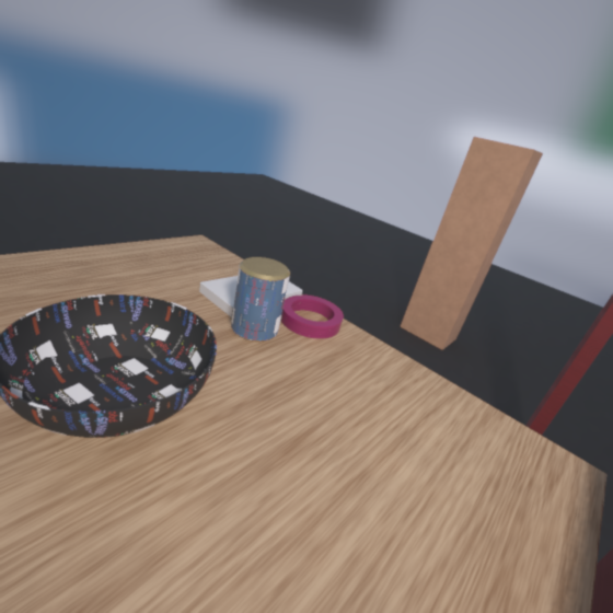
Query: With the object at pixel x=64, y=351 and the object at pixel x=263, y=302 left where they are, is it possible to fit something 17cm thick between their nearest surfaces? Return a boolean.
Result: false
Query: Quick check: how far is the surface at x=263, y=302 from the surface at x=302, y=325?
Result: 10cm
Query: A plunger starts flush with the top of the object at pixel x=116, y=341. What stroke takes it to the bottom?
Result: 7cm
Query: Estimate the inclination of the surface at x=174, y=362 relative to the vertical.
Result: 50 degrees
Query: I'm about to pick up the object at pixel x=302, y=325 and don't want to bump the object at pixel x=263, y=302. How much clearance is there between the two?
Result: 2cm
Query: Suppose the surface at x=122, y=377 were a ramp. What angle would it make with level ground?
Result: 0 degrees
